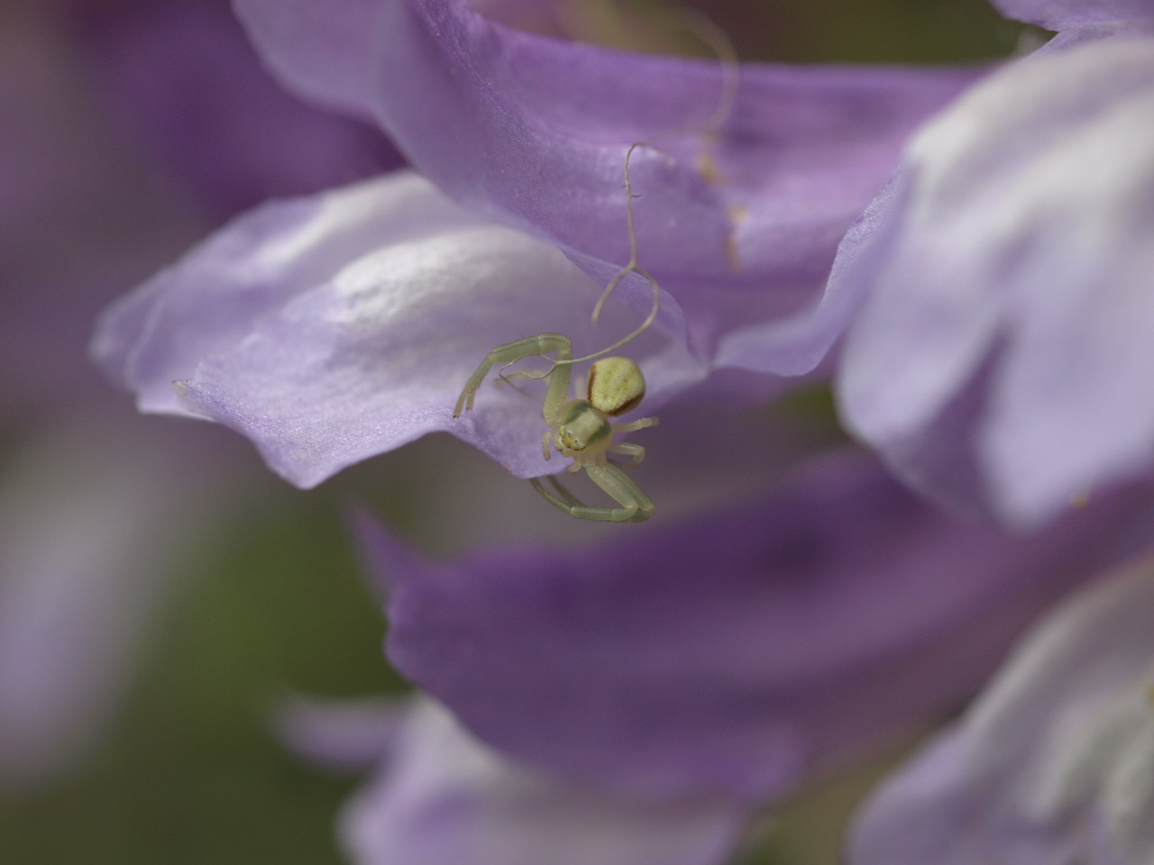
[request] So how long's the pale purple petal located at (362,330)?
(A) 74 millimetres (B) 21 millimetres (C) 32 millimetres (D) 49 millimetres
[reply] B
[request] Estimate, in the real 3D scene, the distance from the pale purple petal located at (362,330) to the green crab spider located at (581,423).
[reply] 9 millimetres.
